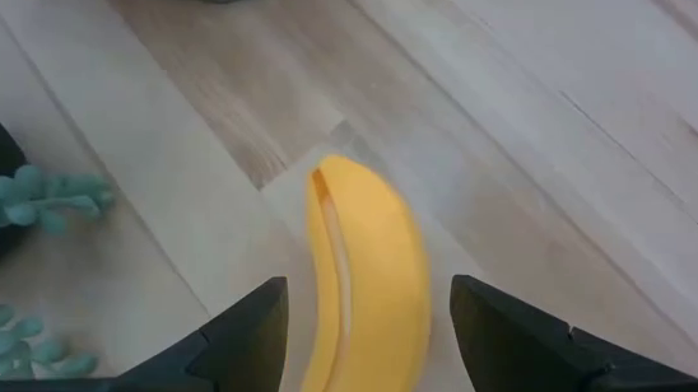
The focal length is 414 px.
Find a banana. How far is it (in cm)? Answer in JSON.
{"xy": [361, 294], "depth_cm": 11.8}
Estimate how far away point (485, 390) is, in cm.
8.7
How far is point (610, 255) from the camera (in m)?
0.141
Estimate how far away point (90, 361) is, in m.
0.156
